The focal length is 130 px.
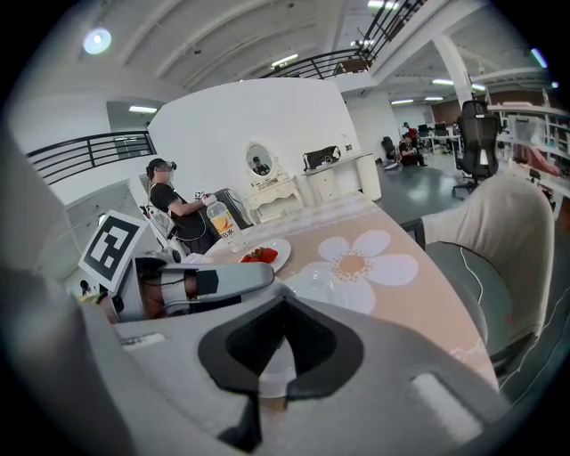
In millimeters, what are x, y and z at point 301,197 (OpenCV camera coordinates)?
(242, -504, 2148)

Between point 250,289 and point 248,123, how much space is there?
2573 millimetres

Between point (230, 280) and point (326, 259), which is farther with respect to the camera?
point (326, 259)

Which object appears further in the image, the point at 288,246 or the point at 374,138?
the point at 374,138

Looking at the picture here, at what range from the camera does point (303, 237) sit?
33.0 centimetres

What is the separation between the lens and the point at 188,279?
9.3 centimetres

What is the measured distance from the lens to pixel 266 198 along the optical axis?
219.0cm

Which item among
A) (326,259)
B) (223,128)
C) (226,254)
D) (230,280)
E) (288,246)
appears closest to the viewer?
(230,280)

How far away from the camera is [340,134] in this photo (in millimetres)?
1733

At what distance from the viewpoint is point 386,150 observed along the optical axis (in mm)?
3485

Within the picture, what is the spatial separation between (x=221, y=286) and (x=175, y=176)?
349.5 centimetres

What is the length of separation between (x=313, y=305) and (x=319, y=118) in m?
2.426

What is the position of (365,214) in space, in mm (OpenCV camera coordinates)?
(191, -34, 297)

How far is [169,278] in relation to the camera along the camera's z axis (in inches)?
3.30

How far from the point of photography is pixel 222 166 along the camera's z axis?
2212mm

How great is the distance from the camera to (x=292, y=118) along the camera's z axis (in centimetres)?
176.4

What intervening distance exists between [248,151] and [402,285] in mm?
2541
